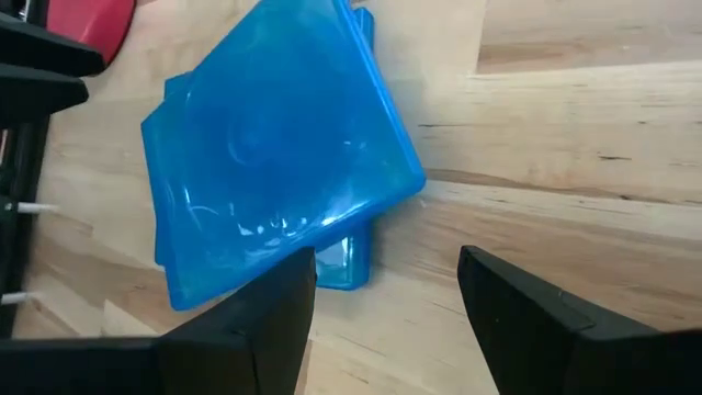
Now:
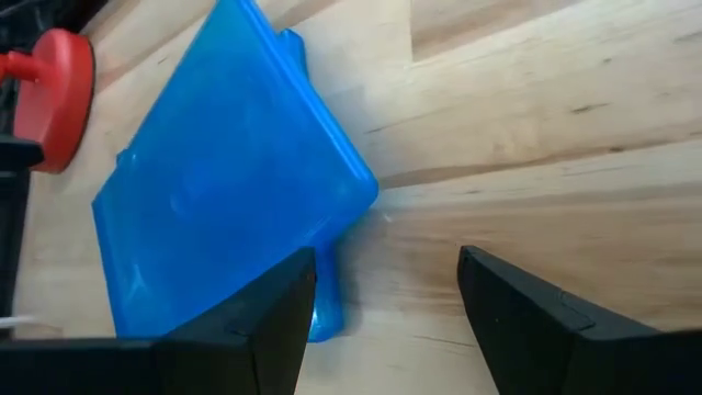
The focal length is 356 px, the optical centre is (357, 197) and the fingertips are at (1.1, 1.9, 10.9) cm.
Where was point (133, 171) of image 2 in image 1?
[187, 104]
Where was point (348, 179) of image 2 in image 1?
[399, 168]
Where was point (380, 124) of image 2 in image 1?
[434, 121]
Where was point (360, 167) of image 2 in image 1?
[414, 161]
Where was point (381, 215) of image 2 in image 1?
[418, 200]
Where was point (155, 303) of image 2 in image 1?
[201, 235]
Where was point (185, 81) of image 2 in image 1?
[254, 31]
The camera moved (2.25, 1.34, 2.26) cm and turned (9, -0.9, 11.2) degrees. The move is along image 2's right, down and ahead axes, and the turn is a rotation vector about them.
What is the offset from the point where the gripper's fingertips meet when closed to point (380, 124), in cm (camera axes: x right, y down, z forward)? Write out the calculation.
Same point in image 1: (434, 121)
Lens distortion: small
With the camera's turn undone = (434, 121) rotated by (-9, 0.9, -11.2) degrees = (427, 164)
Disparity in x = 427 - 380 = 47 px
Pixels from centre = 427 - 357 = 70 px
Depth = (focal length × move right - pixels from centre × move ahead) / disparity = (356 × 2.25 - 70 × 2.26) / 47 = (801 - 158.2) / 47 = 642.8 / 47 = 13.7 cm
Right of the camera = (x - centre x) × depth / focal length = (380 - 357) × 13.7 / 356 = 0.9 cm
Down from the camera = (y - centre y) × depth / focal length = (124 - 197) × 13.7 / 356 = -2.8 cm
Offset = (right, down, depth) - fingertips = (0.9, -2.8, 13.7) - (1.1, 1.9, 10.9) = (-0.2, -4.7, 2.8) cm
If I closed now, would that point be between the fingertips? no
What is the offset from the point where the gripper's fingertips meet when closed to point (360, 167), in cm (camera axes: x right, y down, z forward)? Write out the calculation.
Same point in image 1: (414, 161)
Lens distortion: small
With the camera's turn undone = (414, 161) rotated by (-9, 0.9, -11.2) degrees = (417, 206)
Disparity in x = 417 - 360 = 57 px
Pixels from centre = 417 - 357 = 60 px
Depth = (focal length × move right - pixels from centre × move ahead) / disparity = (356 × 2.25 - 60 × 2.26) / 57 = (801 - 135.6) / 57 = 665.4 / 57 = 11.7 cm
Right of the camera = (x - centre x) × depth / focal length = (360 - 357) × 11.7 / 356 = 0.1 cm
Down from the camera = (y - centre y) × depth / focal length = (167 - 197) × 11.7 / 356 = -1.0 cm
Offset = (right, down, depth) - fingertips = (0.1, -1.0, 11.7) - (1.1, 1.9, 10.9) = (-1.0, -2.9, 0.8) cm
If I closed now, would that point be between the fingertips? no
